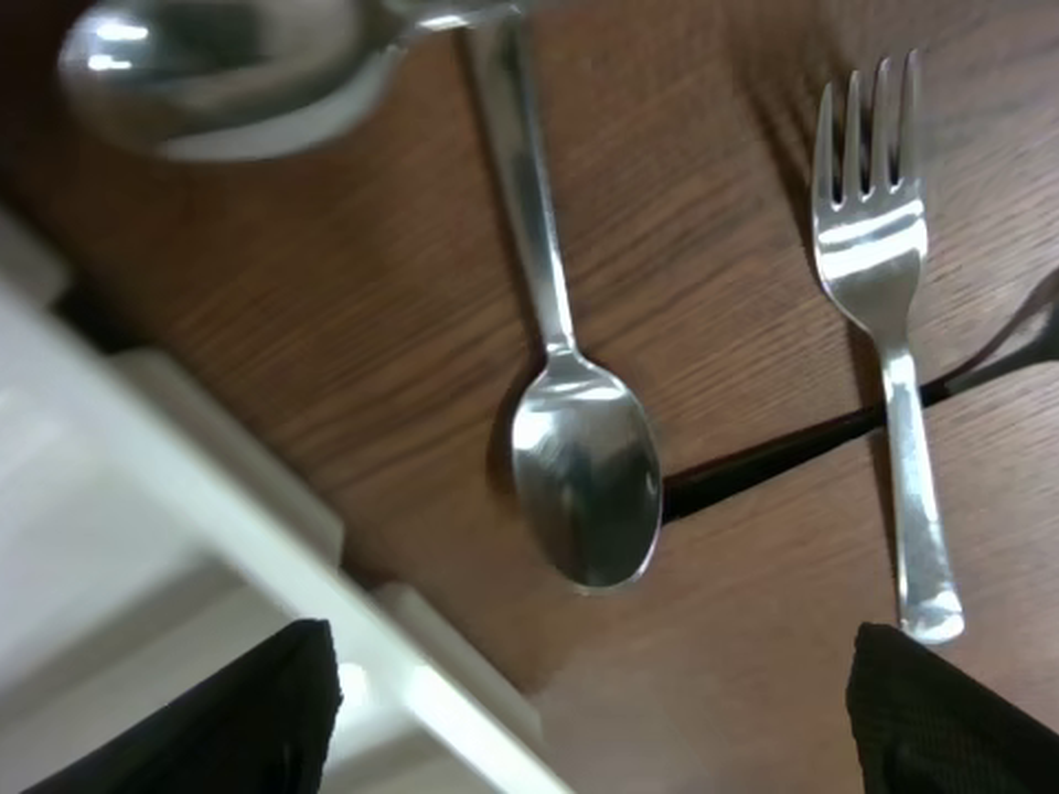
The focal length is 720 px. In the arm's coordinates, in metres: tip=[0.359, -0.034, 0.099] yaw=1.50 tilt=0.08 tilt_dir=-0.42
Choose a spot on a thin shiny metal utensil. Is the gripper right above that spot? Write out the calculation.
Thin shiny metal utensil: pixel (868, 206)
Where the gripper would land: (598, 325)
Error right in the image ≈ 0.065 m
Error up in the image ≈ 0.033 m
Image right, in the arm's axes = (cos(yaw), sin(yaw)) = (cos(1.50), sin(1.50)) = (0.071, 0.997)
Image up, in the arm's axes = (-sin(yaw), cos(yaw)) = (-0.997, 0.071)
Move = error right × image right + error up × image up = 0.065 × (0.071, 0.997) + 0.033 × (-0.997, 0.071) = (-0.028, 0.067) m
Target = tip + move = (0.359, -0.034) + (-0.028, 0.067) = (0.331, 0.033) m
Length of the move = √((-0.028)² + 0.067²) = 0.073 m
Lined up (within 0.02 m)? 0.073 ≥ 0.02, so no
